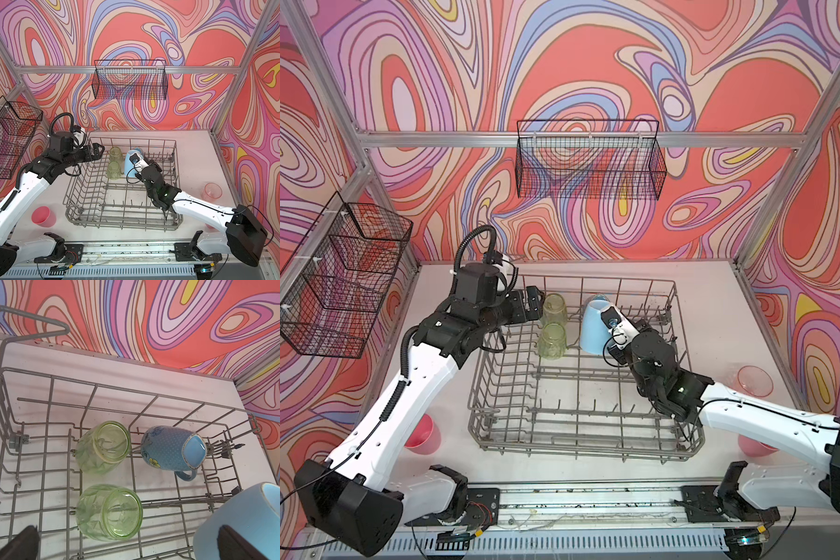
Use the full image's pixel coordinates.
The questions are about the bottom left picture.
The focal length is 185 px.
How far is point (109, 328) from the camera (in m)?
0.50
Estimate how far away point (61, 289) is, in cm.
39.6
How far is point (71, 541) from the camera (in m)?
0.32
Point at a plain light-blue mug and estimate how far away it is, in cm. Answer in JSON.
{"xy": [258, 535], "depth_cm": 16.3}
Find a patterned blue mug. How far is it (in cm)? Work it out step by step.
Pixel: (172, 448)
Endpoints: (142, 436), (202, 462)
Size in the image = sqrt((202 - 142)^2 + (462 - 436)^2) = 65 px
True size: about 11.5 cm
Distance from the camera = focal length * true size / size in the image = 185 * 11.5 / 65 = 32.7 cm
